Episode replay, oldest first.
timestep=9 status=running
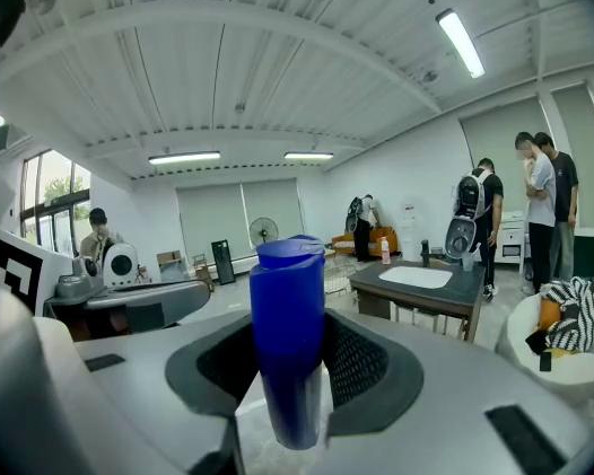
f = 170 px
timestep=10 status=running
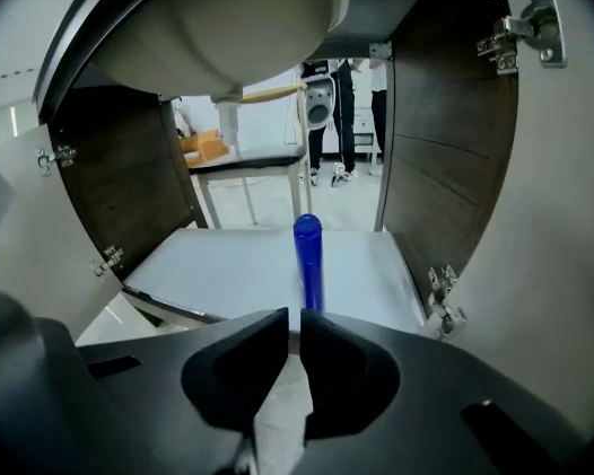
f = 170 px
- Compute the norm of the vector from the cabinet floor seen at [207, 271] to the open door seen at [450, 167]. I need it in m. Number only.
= 0.50
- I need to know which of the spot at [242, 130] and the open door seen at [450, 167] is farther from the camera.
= spot at [242, 130]
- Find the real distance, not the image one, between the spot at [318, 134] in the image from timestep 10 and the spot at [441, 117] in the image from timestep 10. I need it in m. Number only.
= 1.48
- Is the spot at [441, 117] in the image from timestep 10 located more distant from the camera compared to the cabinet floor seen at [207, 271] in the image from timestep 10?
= no
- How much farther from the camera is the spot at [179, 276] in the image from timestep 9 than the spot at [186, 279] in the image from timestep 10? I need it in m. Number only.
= 2.91
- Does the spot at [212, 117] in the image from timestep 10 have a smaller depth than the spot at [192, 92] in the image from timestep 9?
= no
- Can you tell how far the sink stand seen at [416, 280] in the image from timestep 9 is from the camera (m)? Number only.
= 0.87
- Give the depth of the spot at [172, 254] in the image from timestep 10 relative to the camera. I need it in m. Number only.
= 0.43
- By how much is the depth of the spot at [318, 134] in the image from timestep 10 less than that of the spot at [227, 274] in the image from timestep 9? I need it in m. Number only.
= 2.40
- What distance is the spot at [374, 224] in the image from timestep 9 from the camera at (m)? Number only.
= 3.94
